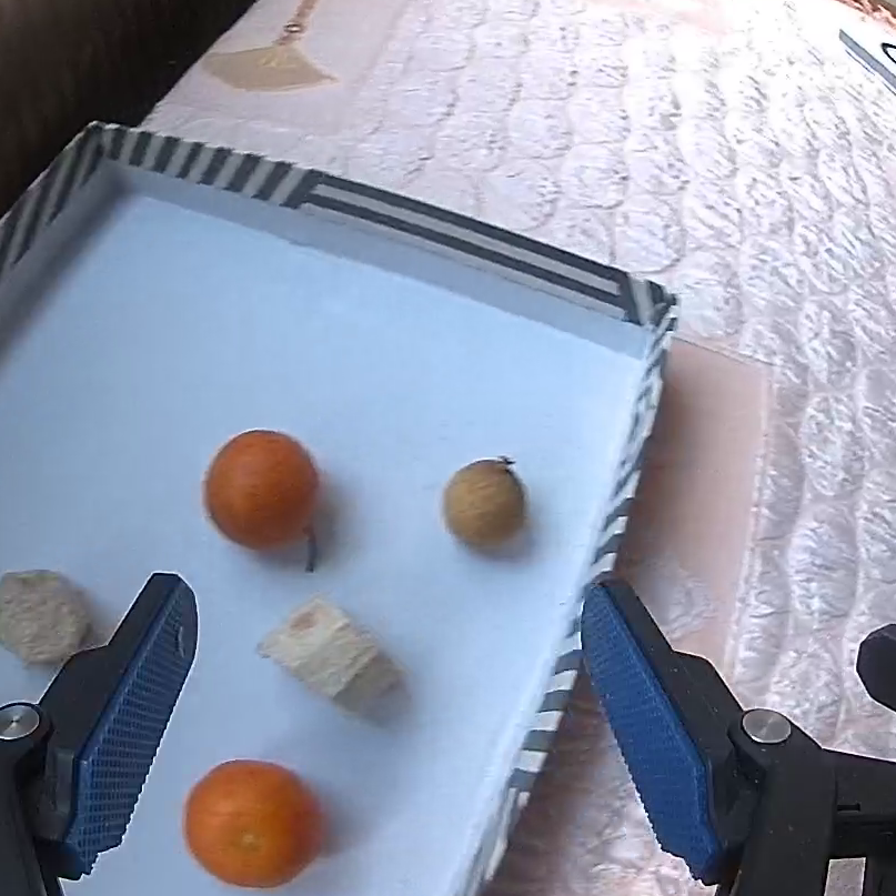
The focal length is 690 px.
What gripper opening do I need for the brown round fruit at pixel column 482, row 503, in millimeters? I'd estimate 24 mm.
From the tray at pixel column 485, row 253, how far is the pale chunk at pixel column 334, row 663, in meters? roughly 0.134 m
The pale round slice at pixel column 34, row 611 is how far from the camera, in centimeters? 16.6 cm.
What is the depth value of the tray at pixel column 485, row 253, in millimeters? Approximately 214 mm.
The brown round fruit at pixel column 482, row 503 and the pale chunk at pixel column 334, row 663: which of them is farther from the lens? The brown round fruit is more distant.
